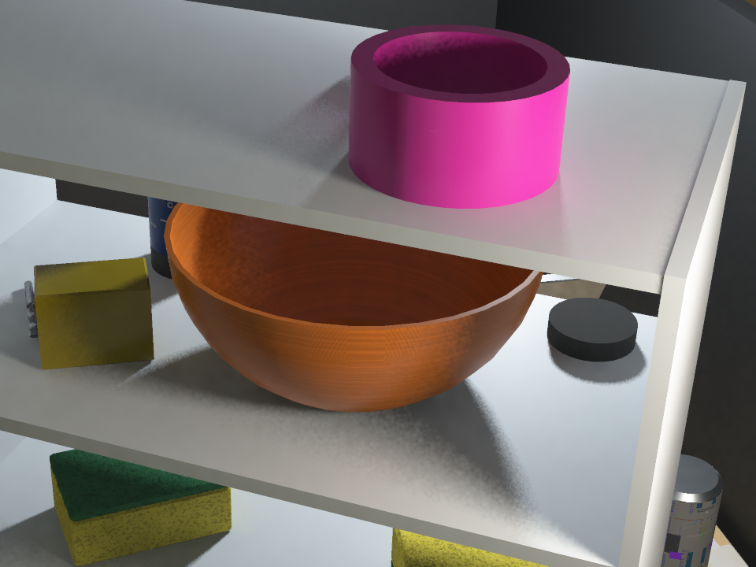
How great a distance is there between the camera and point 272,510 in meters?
0.873

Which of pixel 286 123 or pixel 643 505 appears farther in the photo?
pixel 286 123

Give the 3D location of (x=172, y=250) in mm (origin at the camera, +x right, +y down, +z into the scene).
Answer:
(-101, -17, 684)

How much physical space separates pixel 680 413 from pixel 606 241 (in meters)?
0.191

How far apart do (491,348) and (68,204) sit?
35.7 centimetres

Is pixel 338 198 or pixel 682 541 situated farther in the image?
pixel 682 541

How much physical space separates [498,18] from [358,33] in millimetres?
754

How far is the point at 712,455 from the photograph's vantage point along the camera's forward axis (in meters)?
1.146

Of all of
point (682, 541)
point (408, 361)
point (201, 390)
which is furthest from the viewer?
point (682, 541)

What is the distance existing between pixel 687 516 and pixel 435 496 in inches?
13.86

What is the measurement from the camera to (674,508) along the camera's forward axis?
947 millimetres

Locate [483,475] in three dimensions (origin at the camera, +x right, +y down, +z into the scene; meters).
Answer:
(0.051, 0.093, 0.669)

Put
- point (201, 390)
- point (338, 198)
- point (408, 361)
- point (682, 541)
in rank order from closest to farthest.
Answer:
point (338, 198) < point (408, 361) < point (201, 390) < point (682, 541)

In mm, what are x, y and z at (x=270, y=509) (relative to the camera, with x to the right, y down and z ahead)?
(-68, 143, 875)

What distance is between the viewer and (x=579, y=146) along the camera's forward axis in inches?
25.42

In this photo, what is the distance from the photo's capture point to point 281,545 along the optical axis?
33.26 inches

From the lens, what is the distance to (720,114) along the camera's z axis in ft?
2.247

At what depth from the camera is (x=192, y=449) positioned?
2.228 ft

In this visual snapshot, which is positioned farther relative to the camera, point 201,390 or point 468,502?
point 201,390

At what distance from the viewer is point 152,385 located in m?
0.726

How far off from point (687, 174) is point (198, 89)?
244 millimetres

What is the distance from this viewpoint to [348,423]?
70.3 centimetres

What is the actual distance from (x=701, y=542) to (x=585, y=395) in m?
0.285
